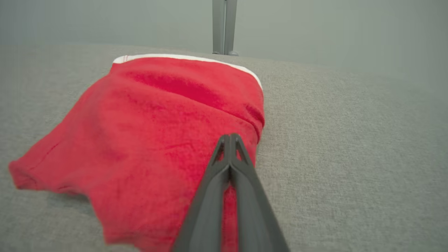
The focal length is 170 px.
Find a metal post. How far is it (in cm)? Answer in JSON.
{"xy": [224, 26], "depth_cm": 56.5}
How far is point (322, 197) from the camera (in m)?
0.134
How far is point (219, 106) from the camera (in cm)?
12.5
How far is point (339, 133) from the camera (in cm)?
18.2
